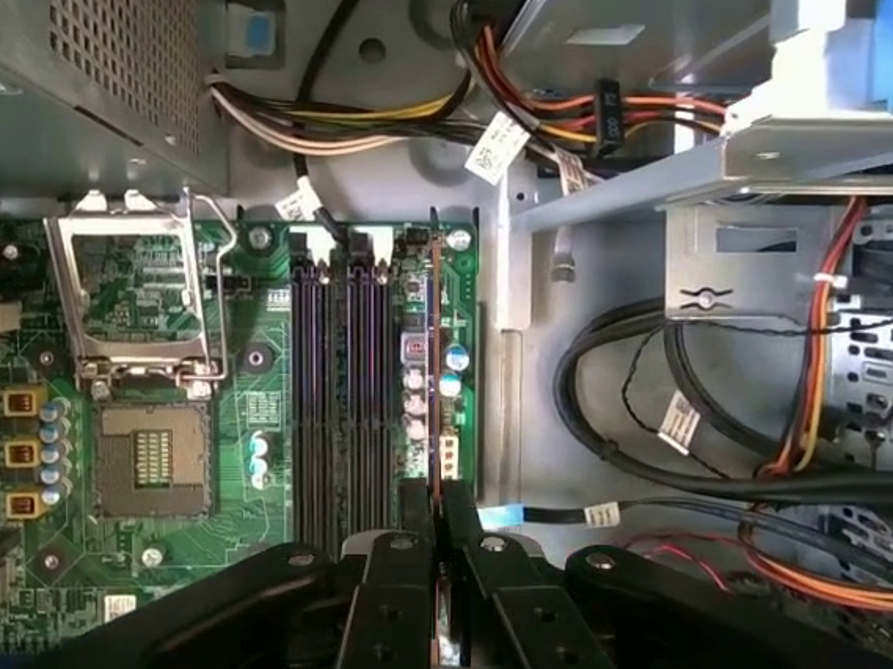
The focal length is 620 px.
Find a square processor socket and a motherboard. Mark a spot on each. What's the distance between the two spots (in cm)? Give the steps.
Square processor socket: pixel (151, 471), depth ~ 22.5 cm
Motherboard: pixel (65, 495), depth ~ 22.4 cm
Offset in the image plane ~ 3.2 cm
Depth offset = 22.5 - 22.4 = 0.1 cm
Total distance = sqrt(offset in the image plane**2 + depth offset**2) = sqrt(3.2**2 + 0.1**2) = 3.2 cm
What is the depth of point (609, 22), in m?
0.16
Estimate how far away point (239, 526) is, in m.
0.23
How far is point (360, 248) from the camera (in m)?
0.21
